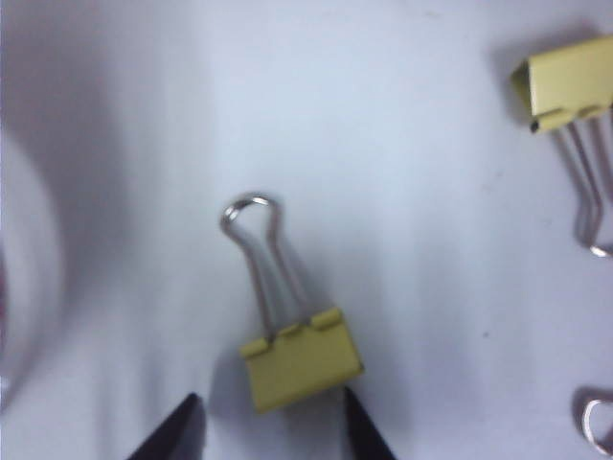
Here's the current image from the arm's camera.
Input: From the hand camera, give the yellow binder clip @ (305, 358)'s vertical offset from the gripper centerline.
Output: up: 0.8 centimetres
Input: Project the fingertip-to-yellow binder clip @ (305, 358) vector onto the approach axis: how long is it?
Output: 0.6 centimetres
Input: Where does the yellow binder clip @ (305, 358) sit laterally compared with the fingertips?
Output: right: 0.7 centimetres
